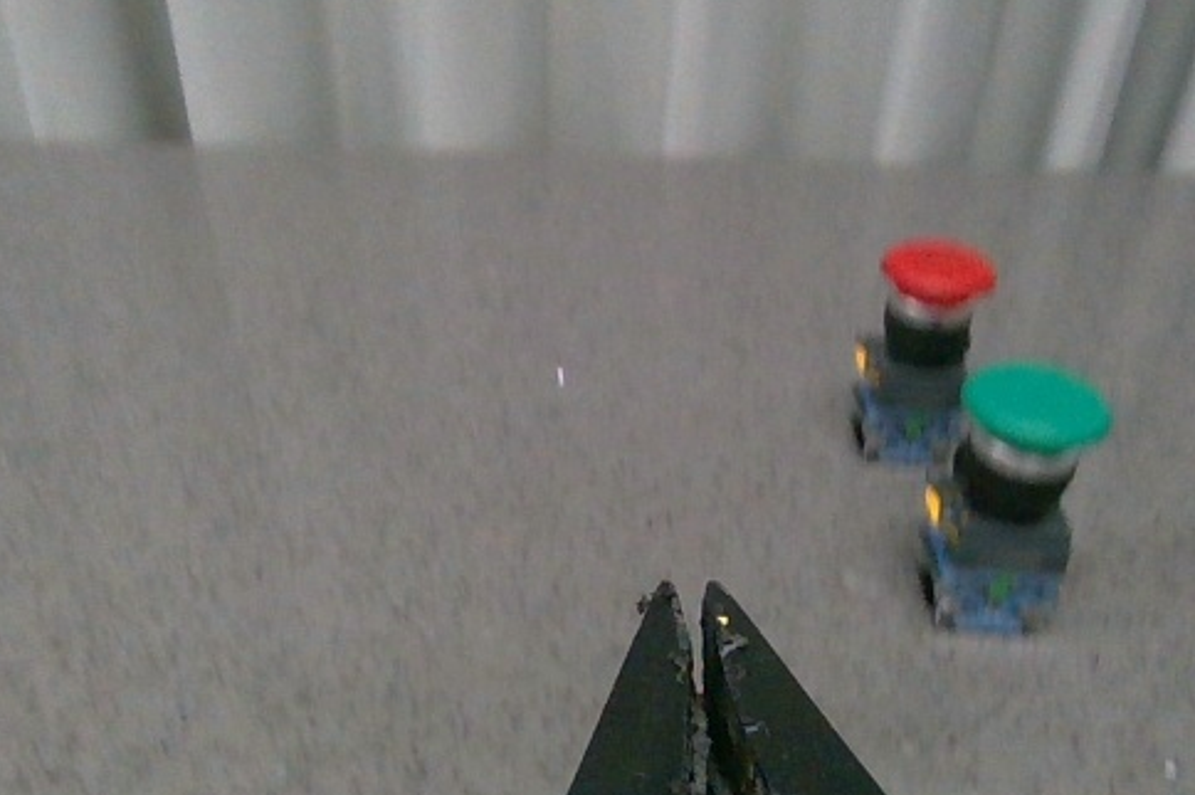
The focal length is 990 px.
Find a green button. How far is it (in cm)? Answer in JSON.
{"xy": [1040, 408], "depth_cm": 25.7}
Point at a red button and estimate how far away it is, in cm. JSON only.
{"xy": [941, 272], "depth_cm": 32.9}
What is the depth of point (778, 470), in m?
0.354
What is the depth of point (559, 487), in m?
0.342
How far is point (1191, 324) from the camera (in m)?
0.461
